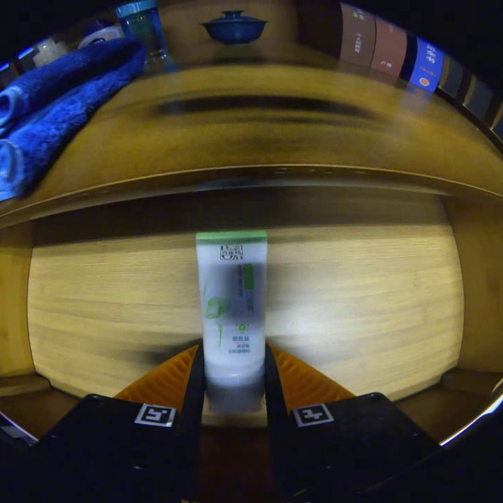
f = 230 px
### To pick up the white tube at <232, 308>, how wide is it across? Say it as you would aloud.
Three centimetres.

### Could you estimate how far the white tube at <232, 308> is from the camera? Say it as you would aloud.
Twelve centimetres.

